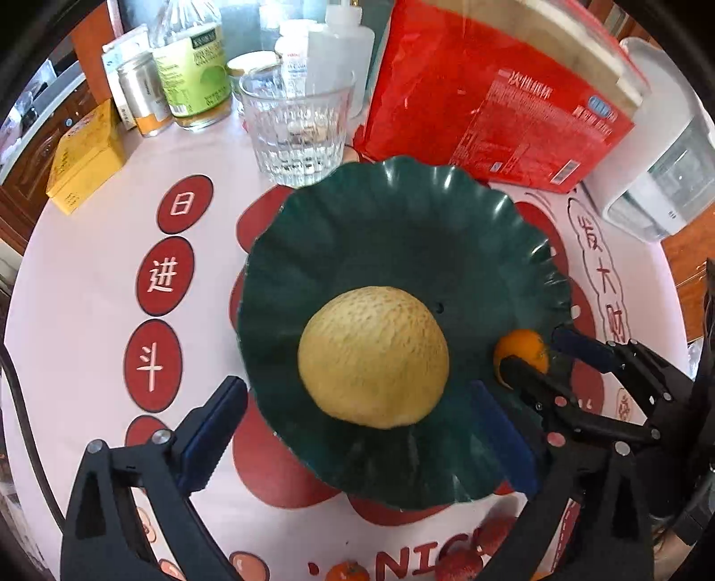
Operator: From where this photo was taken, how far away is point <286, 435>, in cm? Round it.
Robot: 12 cm.
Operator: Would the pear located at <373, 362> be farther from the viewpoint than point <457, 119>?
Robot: No.
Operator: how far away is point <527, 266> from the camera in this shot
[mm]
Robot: 187 mm.
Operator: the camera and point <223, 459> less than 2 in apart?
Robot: No.
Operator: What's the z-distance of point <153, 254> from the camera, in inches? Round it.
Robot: 7 in.
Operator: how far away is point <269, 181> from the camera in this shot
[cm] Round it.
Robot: 20 cm.
